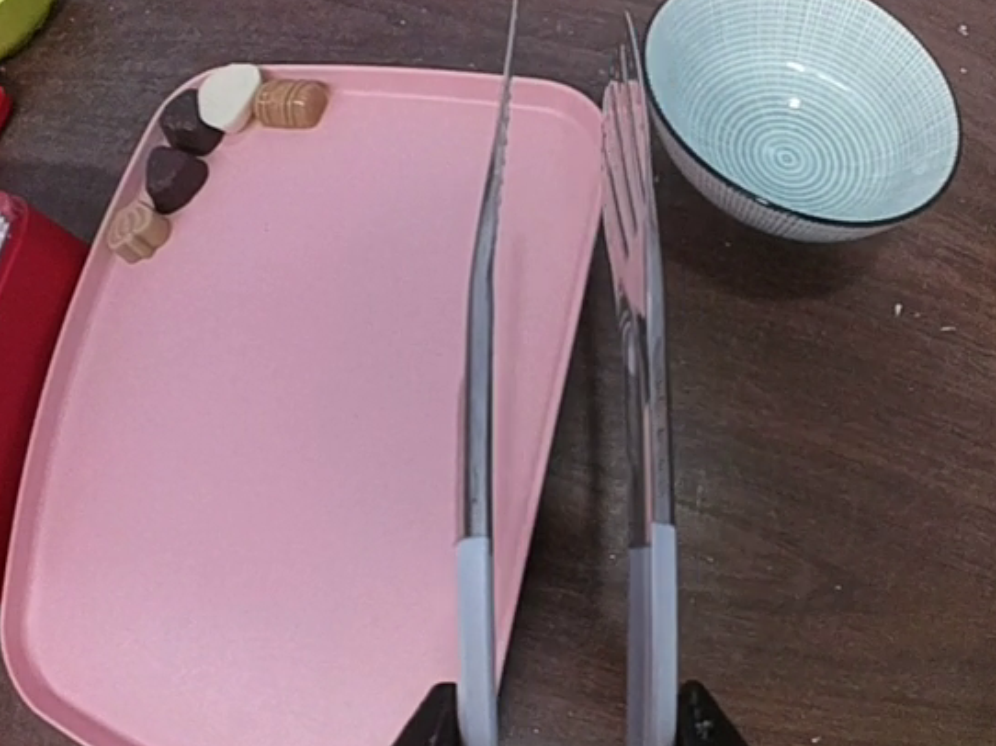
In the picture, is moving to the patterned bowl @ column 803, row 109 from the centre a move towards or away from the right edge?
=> Towards.
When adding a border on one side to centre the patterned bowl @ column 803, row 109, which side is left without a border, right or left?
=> Left.
